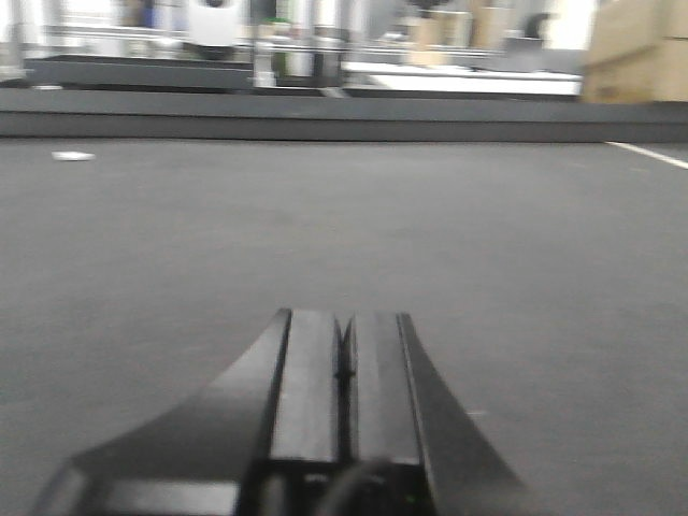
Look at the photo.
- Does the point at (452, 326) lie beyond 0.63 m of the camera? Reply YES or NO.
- NO
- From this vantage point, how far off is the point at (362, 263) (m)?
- roughly 0.500 m
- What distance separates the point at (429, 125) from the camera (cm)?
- roughly 99.0 cm
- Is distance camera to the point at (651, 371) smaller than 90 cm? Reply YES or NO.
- YES
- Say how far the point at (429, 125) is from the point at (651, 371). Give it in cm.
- roughly 69.6 cm
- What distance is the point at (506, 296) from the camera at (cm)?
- roughly 45.6 cm
